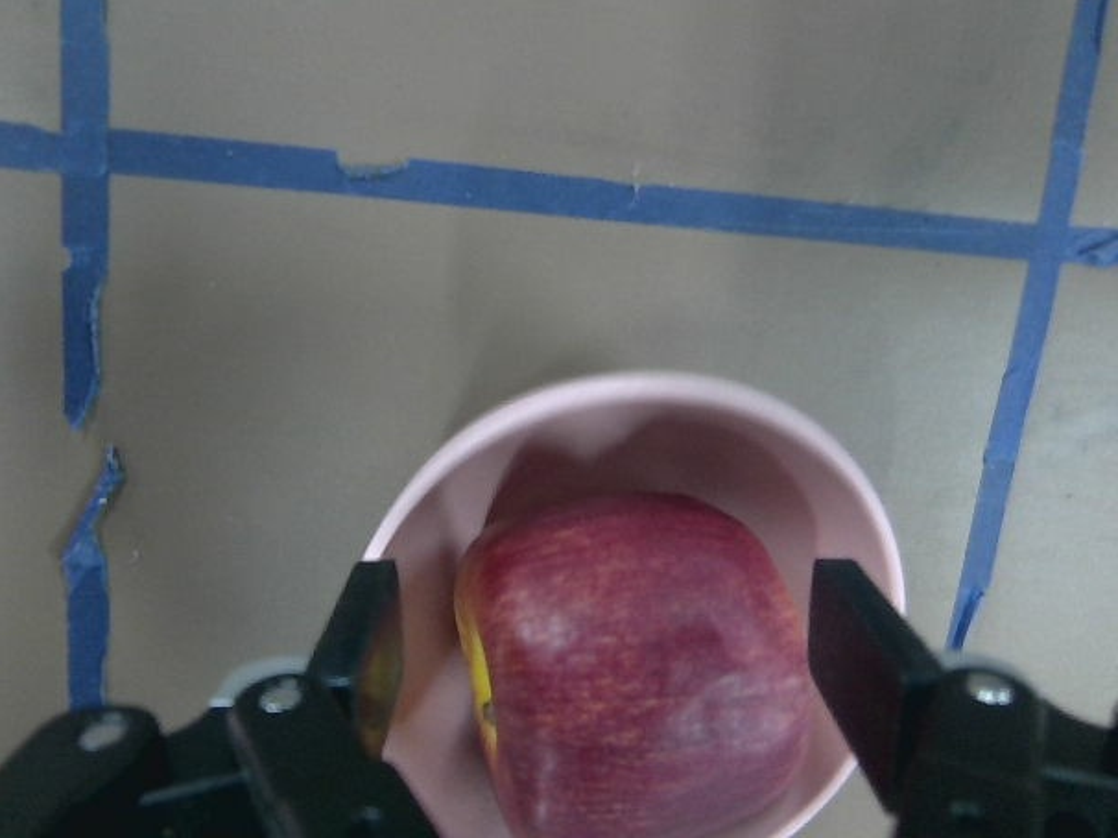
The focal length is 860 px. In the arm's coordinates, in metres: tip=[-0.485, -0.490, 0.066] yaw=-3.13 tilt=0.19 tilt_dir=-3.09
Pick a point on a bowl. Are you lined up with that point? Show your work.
Bowl: at (714, 440)
Where the gripper would land: (595, 584)
Offset right in the image ≈ 0.040 m
Offset up in the image ≈ 0.016 m
Image right, in the arm's axes = (cos(yaw), sin(yaw)) = (cos(-3.13), sin(-3.13)) = (-1.000, -0.012)
Image up, in the arm's axes = (-sin(yaw), cos(yaw)) = (0.012, -1.000)
Move = offset right · image right + offset up · image up = 0.040 · (-1.000, -0.012) + 0.016 · (0.012, -1.000) = (-0.040, -0.016) m
New position = tip + move = (-0.485, -0.490) + (-0.040, -0.016) = (-0.525, -0.506) m
Distance to move = √((-0.040)² + (-0.016)²) = 0.043 m
Lined up (within 0.02 m)? 0.043 ≥ 0.02, so no
